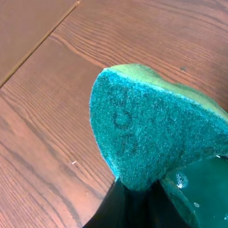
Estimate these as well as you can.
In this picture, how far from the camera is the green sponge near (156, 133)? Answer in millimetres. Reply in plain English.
75 millimeters, roughly.
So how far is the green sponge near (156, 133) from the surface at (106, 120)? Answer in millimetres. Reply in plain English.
roughly 20 millimeters
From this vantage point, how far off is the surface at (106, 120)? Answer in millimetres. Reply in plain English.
Approximately 81 millimeters.
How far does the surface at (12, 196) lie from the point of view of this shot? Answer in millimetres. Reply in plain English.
The surface at (12, 196) sits about 411 millimeters away.
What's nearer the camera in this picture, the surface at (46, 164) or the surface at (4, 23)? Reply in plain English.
Closer: the surface at (46, 164)
